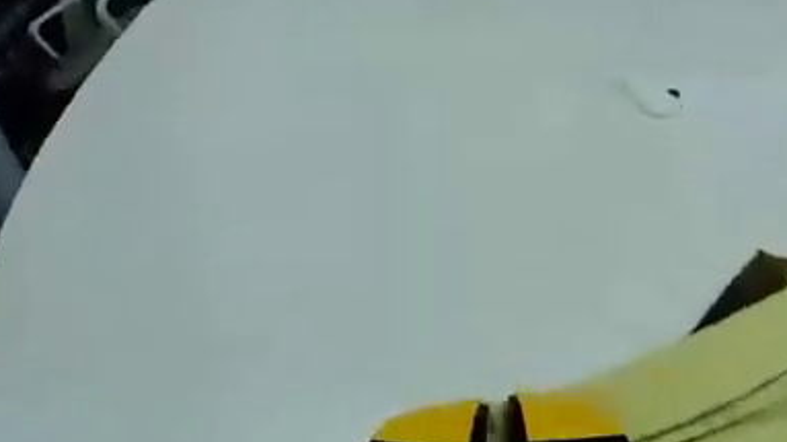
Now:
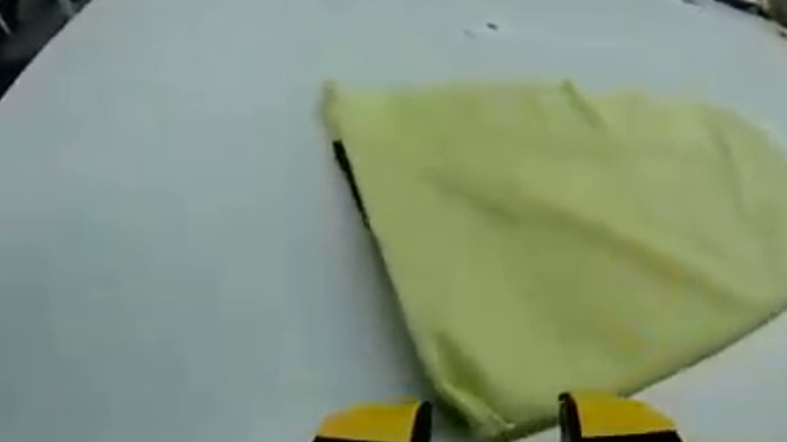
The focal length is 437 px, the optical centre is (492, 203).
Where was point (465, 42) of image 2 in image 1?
[646, 132]
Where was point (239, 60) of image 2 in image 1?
[292, 212]
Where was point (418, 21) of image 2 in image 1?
[566, 89]
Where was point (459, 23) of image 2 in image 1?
[623, 86]
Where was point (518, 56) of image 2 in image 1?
[722, 156]
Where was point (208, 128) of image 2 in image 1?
[265, 413]
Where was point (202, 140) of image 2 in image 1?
out of view
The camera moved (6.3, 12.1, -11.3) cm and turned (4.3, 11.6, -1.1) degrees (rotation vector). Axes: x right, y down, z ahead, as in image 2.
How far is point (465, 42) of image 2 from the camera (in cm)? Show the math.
In image 1: (646, 132)
Lens distortion: too large to triangulate
Estimated depth ≈ 36.6 cm
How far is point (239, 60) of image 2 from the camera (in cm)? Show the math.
In image 1: (292, 212)
Lens distortion: too large to triangulate
Estimated depth ≈ 27.3 cm
